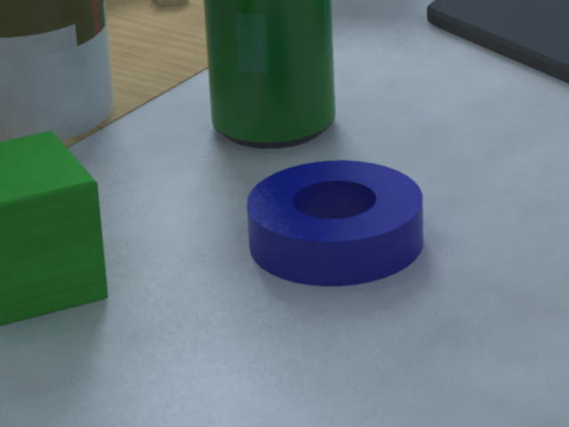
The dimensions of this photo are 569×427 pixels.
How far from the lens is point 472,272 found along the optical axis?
0.83 metres

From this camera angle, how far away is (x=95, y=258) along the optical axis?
32.08 inches

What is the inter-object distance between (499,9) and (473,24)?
0.070 ft

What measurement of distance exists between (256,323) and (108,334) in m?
0.05

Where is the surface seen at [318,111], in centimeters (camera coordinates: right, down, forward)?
(1.4, -4.3, 92.8)

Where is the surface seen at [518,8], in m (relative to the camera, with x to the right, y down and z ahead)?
(0.109, -0.095, 1.032)

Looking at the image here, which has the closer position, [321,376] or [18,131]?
[321,376]

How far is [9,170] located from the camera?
2.665 feet

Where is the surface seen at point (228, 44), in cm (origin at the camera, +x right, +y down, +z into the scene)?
(-2.3, -6.9, 91.1)

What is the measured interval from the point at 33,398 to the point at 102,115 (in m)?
0.22

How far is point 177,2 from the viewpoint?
1.07 metres

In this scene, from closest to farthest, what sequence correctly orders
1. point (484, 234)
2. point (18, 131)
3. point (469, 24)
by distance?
point (484, 234) < point (18, 131) < point (469, 24)

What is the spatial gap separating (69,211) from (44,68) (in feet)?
0.46

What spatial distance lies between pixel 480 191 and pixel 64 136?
0.18 meters

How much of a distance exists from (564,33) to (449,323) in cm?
24.8

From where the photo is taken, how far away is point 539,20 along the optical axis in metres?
1.02

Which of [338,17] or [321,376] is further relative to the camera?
[338,17]

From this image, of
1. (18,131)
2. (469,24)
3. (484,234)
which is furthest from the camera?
(469,24)

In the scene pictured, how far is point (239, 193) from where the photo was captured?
896 millimetres

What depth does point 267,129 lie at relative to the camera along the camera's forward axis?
36.33 inches

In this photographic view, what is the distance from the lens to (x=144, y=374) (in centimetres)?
77.7

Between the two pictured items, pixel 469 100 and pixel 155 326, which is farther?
pixel 469 100

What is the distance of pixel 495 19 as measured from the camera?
102.2 centimetres
